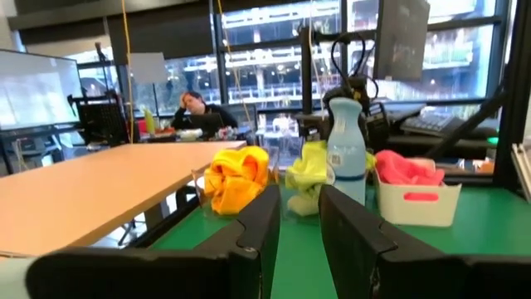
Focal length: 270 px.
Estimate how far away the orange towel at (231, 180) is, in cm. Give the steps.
True span ≈ 13.9 cm
Opposite edges: (205, 180), (267, 180)
Apparent span = 267 - 205 = 62 px
Depth = focal length · true span / apparent span = 270 · 13.9 / 62 = 60.5 cm
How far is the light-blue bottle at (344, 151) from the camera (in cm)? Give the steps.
True span ≈ 5.4 cm
Opposite edges: (327, 151), (365, 151)
Apparent span = 365 - 327 = 38 px
Depth = focal length · true span / apparent span = 270 · 5.4 / 38 = 38.4 cm
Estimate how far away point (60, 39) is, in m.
3.89
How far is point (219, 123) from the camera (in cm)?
243.5
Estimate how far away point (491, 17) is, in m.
2.86
